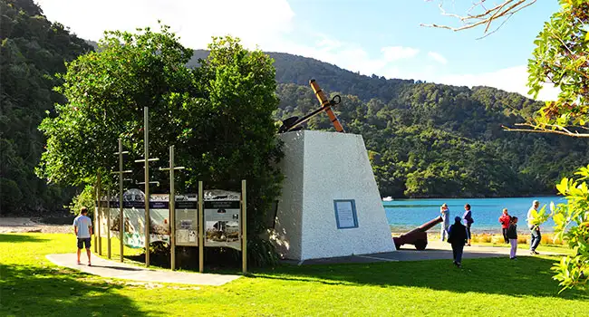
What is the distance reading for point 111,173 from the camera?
15.3m

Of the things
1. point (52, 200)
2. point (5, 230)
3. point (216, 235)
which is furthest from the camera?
point (52, 200)

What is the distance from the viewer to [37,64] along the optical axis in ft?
234

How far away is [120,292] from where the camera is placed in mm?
10289

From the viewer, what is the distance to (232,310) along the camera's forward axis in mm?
8938

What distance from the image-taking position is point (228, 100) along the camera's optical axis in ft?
47.0

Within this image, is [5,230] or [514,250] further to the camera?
[5,230]

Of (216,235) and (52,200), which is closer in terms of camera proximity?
(216,235)

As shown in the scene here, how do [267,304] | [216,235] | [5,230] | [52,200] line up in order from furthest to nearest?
[52,200]
[5,230]
[216,235]
[267,304]

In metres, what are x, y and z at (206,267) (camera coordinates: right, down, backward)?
(-2.41, 2.98, -14.34)

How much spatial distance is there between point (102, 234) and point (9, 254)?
8.78 ft

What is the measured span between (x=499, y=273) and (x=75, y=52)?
78.4m

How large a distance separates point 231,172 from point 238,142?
0.99 meters

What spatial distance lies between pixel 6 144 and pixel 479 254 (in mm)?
54559

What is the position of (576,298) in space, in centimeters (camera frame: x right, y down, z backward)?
(547, 271, -1016)

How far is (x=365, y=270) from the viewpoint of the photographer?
13.4 m

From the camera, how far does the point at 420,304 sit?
941 cm

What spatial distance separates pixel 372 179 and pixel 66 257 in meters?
9.87

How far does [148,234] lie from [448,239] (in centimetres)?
799

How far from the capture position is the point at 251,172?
46.8ft

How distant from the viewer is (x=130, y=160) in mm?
16000

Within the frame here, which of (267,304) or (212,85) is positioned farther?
(212,85)

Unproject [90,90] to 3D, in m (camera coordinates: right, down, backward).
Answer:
(-6.03, -2.02, -15.48)
